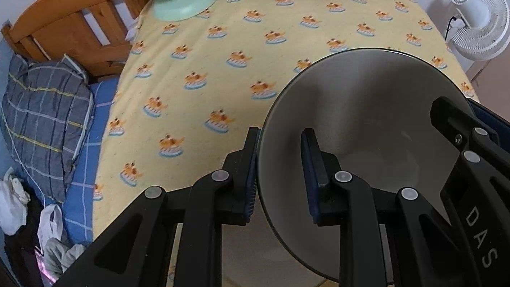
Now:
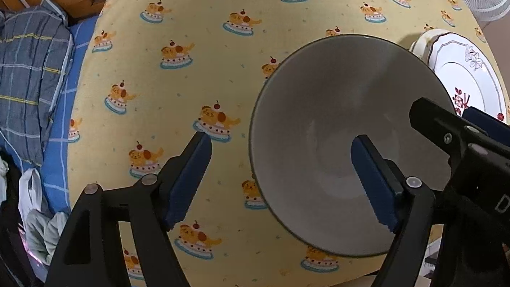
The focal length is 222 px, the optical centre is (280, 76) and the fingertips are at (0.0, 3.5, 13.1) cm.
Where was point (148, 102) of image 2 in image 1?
[153, 179]
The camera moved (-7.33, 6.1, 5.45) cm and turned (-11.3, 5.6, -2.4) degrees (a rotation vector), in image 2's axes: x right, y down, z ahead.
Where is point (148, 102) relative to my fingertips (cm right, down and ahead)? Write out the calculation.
Same point in image 1: (153, 179)
Lens distortion: too large to triangulate
Depth by eye ≈ 19.5 cm
Right of the camera ≈ -13.4 cm
Down from the camera ≈ 2.6 cm
Offset = (right, down, depth) - fingertips = (-13.4, 2.6, 19.5) - (0.0, 3.5, 13.1) = (-13.4, -0.9, 6.4) cm
Between the fingers? no
